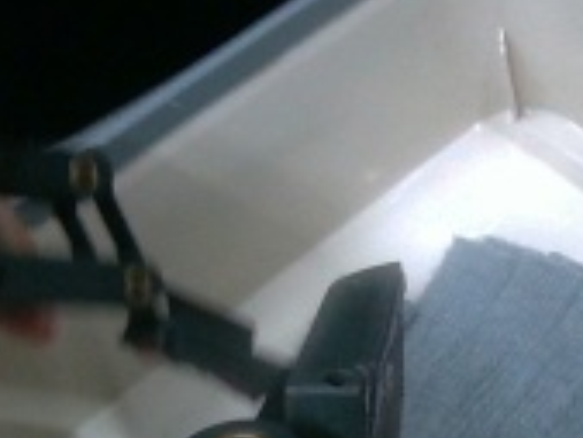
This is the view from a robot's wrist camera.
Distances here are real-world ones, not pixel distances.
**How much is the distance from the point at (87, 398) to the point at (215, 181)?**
9 cm

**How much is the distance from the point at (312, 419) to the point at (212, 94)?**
18 cm

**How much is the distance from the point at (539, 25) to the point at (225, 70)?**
11 cm

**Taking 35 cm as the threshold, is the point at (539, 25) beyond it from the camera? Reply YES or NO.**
NO

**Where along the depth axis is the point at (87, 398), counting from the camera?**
28 cm

